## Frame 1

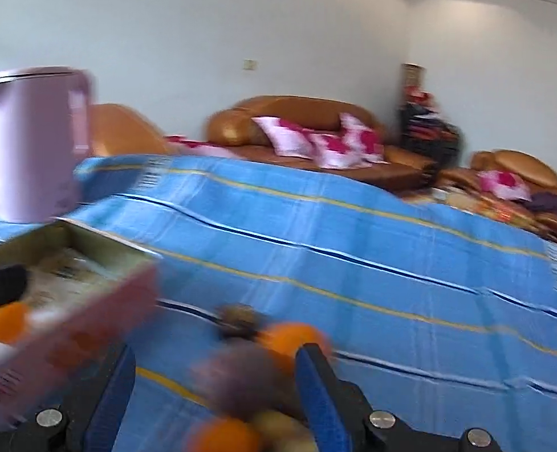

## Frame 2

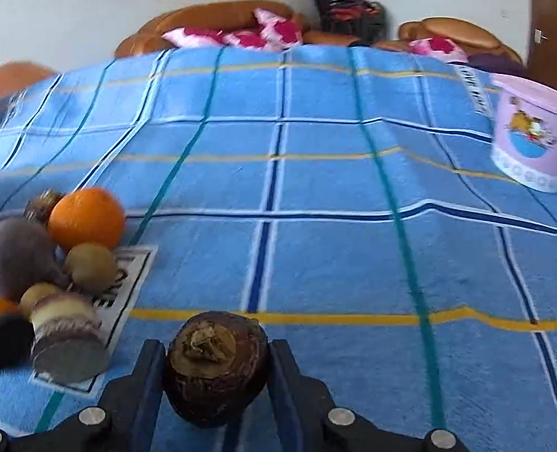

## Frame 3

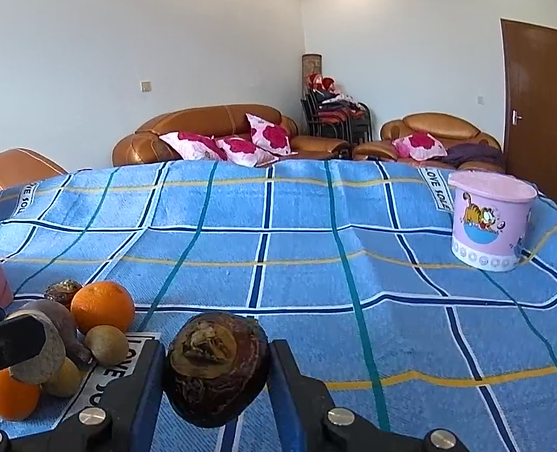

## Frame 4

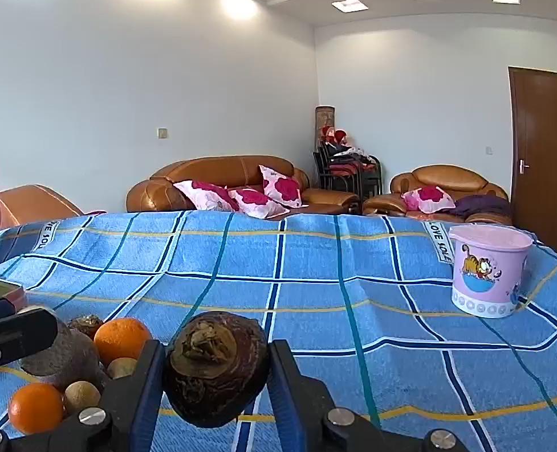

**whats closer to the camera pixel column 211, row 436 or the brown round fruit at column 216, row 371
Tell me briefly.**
The brown round fruit at column 216, row 371.

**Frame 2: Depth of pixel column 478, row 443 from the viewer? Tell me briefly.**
0.097m or so.

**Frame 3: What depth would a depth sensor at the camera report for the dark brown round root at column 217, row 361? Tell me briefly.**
0.099m.

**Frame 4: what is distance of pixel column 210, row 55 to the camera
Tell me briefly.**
3.100m.

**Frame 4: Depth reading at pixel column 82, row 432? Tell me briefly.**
Pixel column 82, row 432 sits about 0.059m away.

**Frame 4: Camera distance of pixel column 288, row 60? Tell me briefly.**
About 4.069m.

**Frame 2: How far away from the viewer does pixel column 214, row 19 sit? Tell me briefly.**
Pixel column 214, row 19 sits about 2.434m away.

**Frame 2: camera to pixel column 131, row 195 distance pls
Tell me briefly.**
I'd say 0.236m.

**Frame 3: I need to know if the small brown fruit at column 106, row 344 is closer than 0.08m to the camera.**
No.

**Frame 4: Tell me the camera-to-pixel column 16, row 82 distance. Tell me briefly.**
I'd estimate 1.760m.

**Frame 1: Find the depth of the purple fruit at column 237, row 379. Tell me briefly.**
About 0.169m.

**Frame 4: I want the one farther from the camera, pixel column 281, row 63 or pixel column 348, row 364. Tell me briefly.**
Probably pixel column 281, row 63.

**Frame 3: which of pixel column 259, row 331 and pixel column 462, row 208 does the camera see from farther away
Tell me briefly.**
Pixel column 462, row 208, by depth.

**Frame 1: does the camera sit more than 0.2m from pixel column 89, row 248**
Yes.

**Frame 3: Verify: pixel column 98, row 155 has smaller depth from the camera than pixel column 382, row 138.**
Yes.

